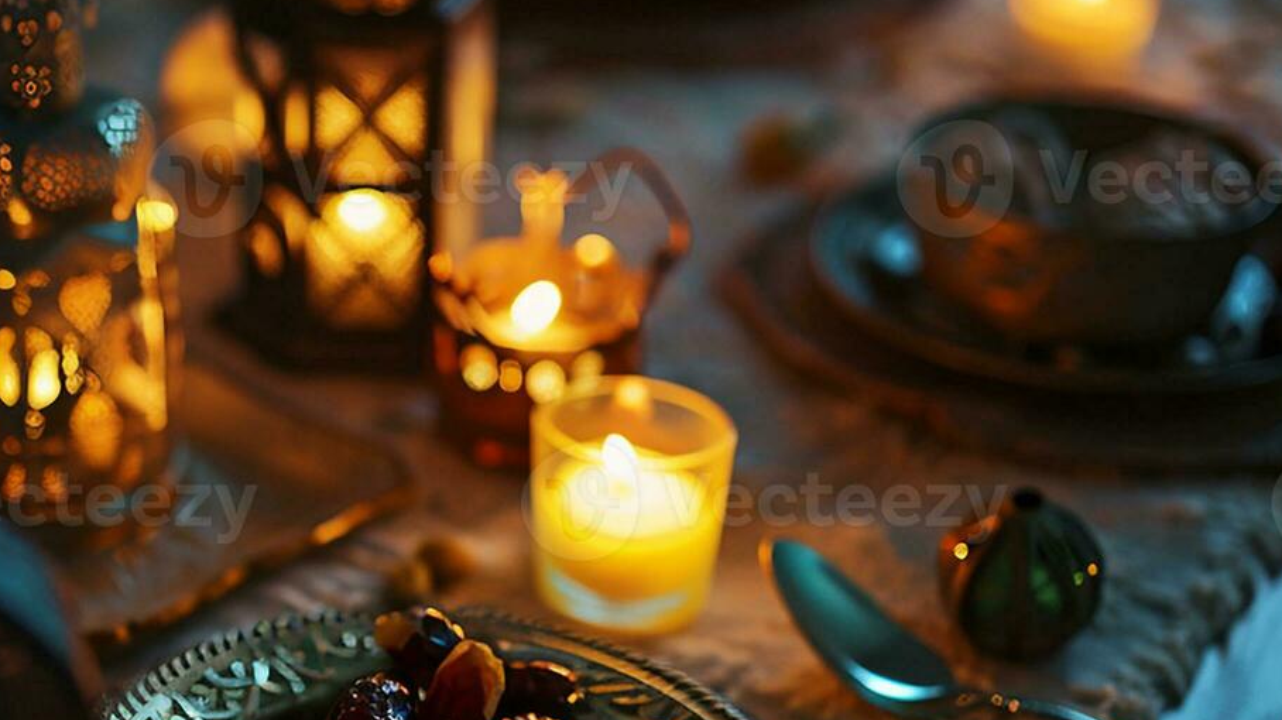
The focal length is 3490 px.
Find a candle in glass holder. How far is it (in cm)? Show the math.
Pixel: (540, 315)
Opposite edges: (448, 436), (651, 167)
Apparent size = √((651 - 448)² + (436 - 167)²) = 337 px
Physical size ≈ 10.6 cm
Depth = focal length · physical size / apparent size = 3490 · 10.6 / 337 = 109.8 cm
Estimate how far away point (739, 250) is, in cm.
122.9
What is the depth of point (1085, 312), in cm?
110.3
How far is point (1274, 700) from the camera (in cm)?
98.9
